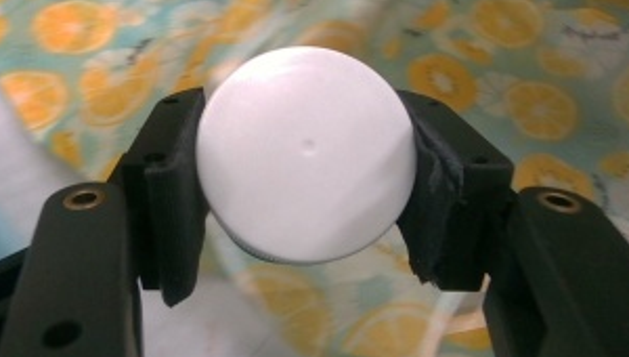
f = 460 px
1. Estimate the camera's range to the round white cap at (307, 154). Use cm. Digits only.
8.4
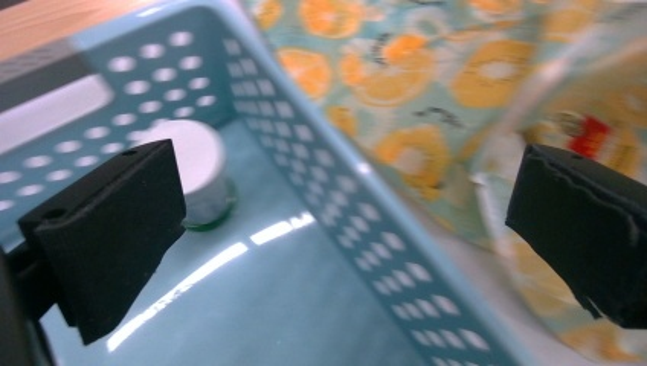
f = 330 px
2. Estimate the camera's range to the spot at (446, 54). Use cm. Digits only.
19.2
